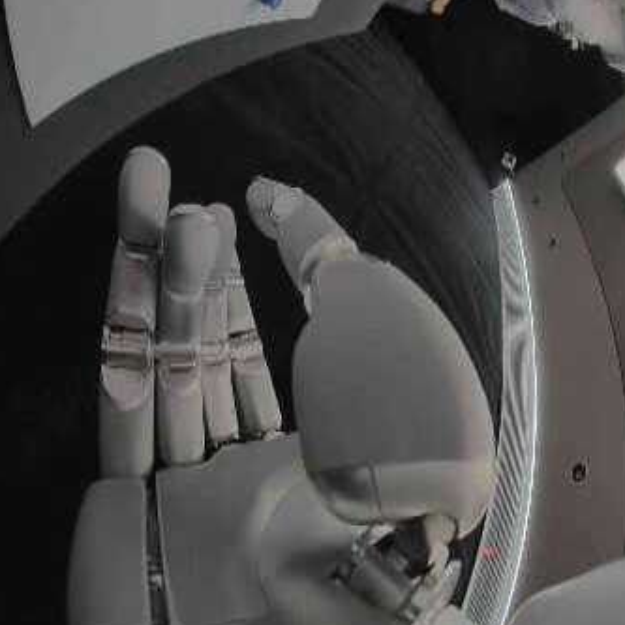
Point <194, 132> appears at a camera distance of 22 in.
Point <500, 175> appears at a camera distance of 93 in.
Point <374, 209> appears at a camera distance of 37 in.
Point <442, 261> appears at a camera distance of 47 in.
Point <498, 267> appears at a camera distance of 75 in.
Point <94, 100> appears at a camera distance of 5 in.
